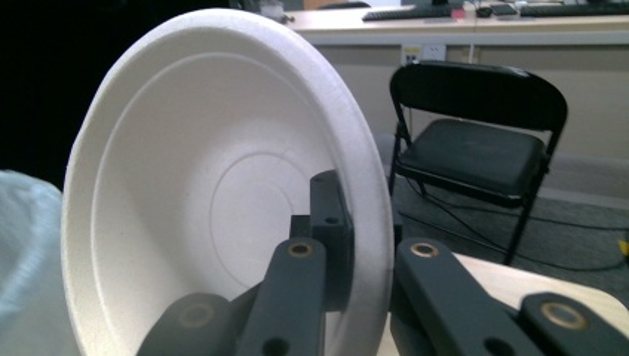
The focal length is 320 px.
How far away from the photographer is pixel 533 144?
1091mm

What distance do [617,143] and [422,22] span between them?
2.945 feet

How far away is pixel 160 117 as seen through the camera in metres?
0.167

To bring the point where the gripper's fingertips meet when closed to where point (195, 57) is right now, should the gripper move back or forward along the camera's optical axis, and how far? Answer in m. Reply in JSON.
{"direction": "forward", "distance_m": 0.024}

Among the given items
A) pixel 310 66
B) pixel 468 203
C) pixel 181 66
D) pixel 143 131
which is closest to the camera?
pixel 310 66

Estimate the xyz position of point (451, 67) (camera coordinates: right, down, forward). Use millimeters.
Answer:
(353, -282, 822)

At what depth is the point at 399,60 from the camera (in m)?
1.399

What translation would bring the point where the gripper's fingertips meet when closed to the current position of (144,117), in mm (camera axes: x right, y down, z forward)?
(-97, -38, 54)

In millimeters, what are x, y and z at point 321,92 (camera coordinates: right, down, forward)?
(2, -23, 86)

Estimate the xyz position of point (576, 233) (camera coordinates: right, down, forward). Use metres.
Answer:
(1.055, 0.225, 1.286)

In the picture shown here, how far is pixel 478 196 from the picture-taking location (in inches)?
38.69

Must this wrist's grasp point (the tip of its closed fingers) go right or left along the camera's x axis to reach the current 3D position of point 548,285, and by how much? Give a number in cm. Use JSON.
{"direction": "right", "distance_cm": 28.3}

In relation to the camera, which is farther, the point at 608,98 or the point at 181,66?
the point at 608,98

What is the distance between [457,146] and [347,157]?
1.171m

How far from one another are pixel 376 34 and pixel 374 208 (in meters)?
1.449

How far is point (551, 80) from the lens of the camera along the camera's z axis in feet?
3.974

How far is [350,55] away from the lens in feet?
4.907

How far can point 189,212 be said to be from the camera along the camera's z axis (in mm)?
184

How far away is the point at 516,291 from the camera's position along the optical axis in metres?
0.397

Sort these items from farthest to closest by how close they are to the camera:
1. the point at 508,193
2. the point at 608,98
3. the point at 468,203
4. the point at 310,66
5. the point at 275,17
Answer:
the point at 275,17 → the point at 468,203 → the point at 608,98 → the point at 508,193 → the point at 310,66

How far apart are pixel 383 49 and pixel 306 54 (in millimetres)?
1450

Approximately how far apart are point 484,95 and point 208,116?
834 millimetres

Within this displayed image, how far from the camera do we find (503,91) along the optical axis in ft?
2.558

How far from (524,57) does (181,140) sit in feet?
4.631

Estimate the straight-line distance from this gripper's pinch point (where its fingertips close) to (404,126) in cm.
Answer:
106.9

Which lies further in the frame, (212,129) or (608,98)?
(608,98)
